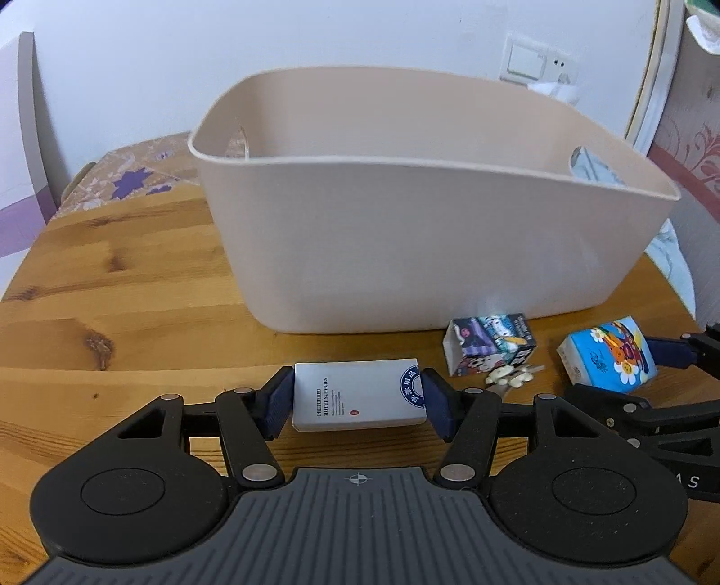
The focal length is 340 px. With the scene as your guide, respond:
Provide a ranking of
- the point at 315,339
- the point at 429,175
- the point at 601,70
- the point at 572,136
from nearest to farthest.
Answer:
the point at 429,175, the point at 315,339, the point at 572,136, the point at 601,70

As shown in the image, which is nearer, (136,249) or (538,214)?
(538,214)

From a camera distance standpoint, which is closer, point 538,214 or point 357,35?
point 538,214

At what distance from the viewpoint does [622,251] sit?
153mm

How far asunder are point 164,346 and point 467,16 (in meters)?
0.573

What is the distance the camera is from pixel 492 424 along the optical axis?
7.9cm

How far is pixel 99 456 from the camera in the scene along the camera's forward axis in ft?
0.173

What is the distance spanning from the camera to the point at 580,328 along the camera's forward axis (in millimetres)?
210

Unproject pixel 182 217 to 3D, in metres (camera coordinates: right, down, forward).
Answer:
(-0.166, -0.073, 0.278)

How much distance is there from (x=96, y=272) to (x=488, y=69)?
60.5 centimetres

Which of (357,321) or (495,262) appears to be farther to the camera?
(357,321)

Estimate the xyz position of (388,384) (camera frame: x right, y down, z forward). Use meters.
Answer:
(0.013, 0.039, 0.143)

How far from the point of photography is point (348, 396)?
0.139 metres

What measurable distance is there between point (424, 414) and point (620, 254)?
15.2 cm

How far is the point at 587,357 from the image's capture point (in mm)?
156

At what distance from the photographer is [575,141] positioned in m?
0.242

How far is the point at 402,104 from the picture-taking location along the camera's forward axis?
263 millimetres

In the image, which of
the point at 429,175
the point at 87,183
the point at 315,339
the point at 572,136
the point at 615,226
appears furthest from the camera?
the point at 87,183

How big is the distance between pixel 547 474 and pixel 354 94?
0.961ft

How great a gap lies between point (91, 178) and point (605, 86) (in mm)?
938

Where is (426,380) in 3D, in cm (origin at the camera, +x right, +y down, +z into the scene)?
(2.8, 3.6, 13.4)

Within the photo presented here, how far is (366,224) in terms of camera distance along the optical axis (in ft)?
0.406

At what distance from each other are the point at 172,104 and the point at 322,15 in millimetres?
263
